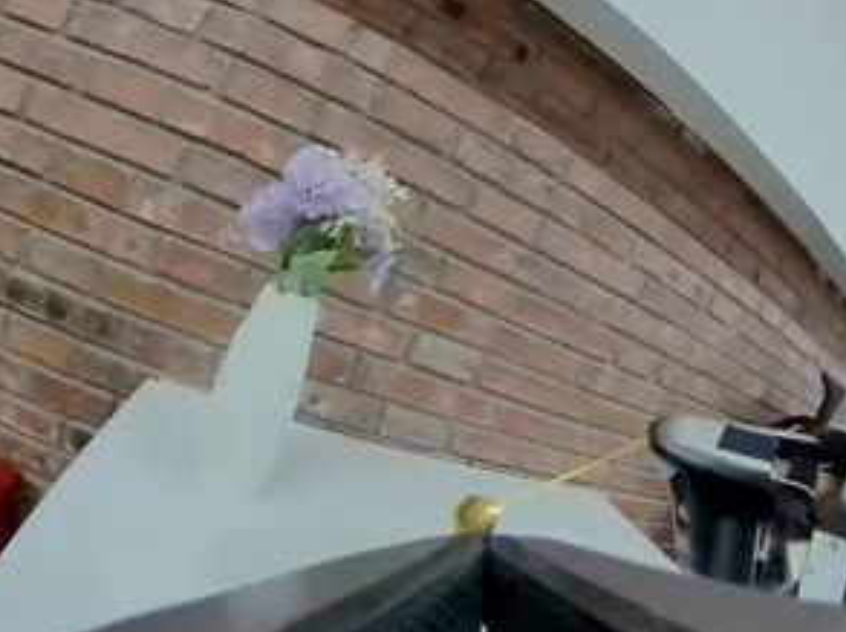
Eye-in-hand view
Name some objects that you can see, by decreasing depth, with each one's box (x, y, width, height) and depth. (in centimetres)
- white vase: [205, 283, 115, 216]; 34.5 cm
- purple flower bouquet: [240, 144, 167, 153]; 29.6 cm

